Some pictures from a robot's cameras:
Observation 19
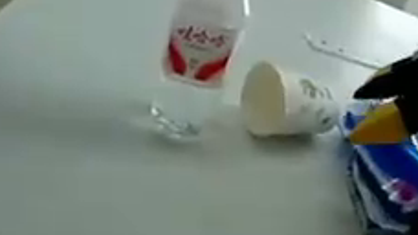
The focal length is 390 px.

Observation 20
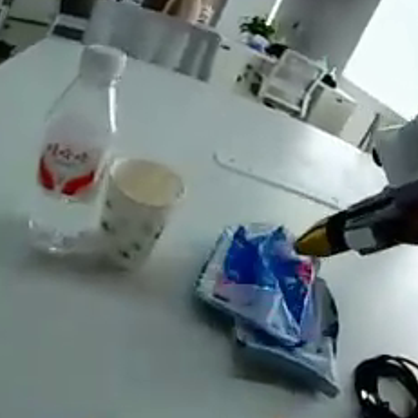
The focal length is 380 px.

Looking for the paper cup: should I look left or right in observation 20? left
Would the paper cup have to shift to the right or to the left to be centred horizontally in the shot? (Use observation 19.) left
